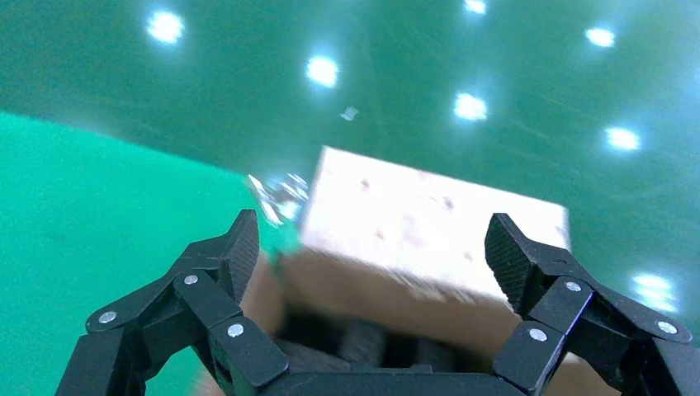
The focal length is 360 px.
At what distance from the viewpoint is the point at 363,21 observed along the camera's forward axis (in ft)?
2.058

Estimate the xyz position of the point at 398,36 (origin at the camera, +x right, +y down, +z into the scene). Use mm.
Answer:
(79, -287, 621)

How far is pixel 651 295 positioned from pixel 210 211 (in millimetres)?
601

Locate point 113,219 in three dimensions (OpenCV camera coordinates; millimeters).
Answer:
(-309, 22, 462)

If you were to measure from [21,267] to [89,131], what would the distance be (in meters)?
0.203

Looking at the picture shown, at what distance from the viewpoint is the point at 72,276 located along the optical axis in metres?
0.431

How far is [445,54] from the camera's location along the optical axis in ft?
2.010

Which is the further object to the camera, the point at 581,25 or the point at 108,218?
the point at 581,25

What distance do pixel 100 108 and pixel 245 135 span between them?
0.737 feet

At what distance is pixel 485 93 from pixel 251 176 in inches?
15.59

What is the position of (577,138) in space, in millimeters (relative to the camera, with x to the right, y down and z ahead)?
(357, -101, 567)

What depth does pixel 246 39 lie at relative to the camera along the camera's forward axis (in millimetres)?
600

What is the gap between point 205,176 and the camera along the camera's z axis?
492 millimetres

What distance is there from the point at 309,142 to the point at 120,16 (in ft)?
1.315

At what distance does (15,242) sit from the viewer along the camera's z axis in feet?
1.452

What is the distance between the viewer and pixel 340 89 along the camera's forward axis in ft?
1.876

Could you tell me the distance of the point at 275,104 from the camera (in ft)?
1.826

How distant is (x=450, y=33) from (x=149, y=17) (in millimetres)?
516

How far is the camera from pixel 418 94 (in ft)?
1.901
